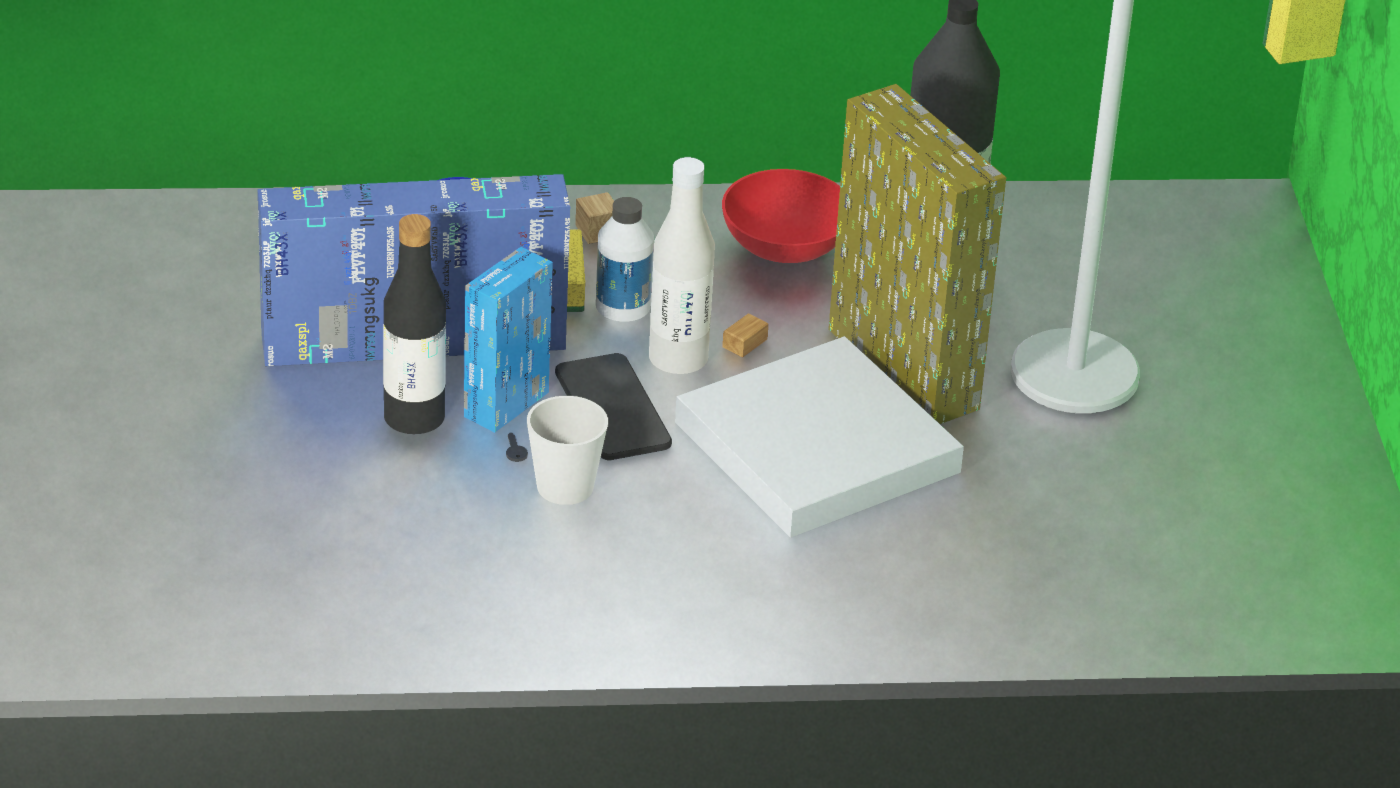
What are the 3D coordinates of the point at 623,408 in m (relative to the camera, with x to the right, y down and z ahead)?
(-0.075, 0.014, 3.873)

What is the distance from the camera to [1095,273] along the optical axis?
387.7 cm

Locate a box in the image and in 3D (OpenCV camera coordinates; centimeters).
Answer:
[357, 256], at (-33.5, -13.5, 384.8)

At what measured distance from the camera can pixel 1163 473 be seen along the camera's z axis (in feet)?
12.612

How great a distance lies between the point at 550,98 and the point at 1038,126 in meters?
0.699

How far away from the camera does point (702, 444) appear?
3835 mm

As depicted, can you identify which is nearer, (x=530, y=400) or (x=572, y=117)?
(x=530, y=400)

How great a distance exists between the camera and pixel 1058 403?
3.907 m

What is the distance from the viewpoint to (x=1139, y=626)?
3661 mm

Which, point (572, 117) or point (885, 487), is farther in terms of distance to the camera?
point (572, 117)

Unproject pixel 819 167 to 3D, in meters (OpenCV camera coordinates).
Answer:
(0.168, -0.318, 5.513)

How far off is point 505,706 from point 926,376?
0.773m

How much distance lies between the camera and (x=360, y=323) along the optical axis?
3898 mm

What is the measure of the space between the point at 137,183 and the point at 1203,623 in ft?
7.198

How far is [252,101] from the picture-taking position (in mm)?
5578

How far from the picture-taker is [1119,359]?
3.965 meters

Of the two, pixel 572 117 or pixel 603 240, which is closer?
pixel 603 240

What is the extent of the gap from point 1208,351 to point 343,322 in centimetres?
87.9

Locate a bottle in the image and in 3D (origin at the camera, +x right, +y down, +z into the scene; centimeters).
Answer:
(682, 277), at (-1.7, -11.4, 386.2)
